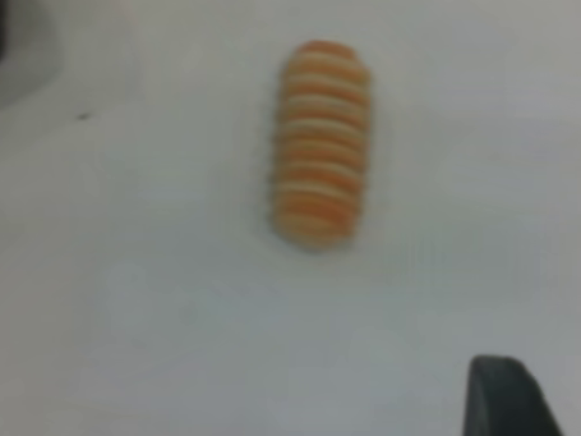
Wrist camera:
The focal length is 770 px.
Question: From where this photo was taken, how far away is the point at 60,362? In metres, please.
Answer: Close to 0.465 metres.

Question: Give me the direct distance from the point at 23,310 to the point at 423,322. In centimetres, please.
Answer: The distance is about 24.5 centimetres.

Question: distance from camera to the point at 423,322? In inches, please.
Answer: Somewhere near 18.4 inches.

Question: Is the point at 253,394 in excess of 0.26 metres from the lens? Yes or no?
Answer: yes

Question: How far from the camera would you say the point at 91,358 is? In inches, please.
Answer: The depth is 18.3 inches.

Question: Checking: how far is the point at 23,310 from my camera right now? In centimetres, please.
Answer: Somewhere near 48.1 centimetres.

